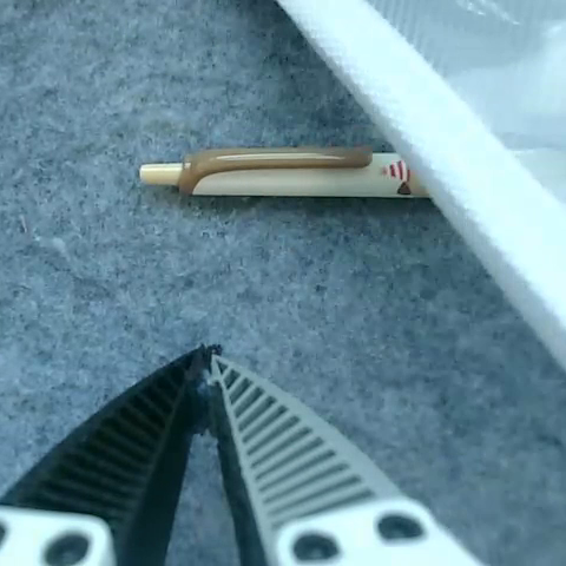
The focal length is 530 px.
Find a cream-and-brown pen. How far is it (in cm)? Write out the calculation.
Location: (281, 173)
Opposite edges: (284, 148), (284, 196)
Size in pixels = 196 − 148 = 48 px
True size ≈ 1.5 cm
Depth = focal length × true size / size in pixels = 530 × 1.5 / 48 = 16.6 cm
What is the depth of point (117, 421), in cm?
10.6
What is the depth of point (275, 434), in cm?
10.1
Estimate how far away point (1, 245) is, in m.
0.19
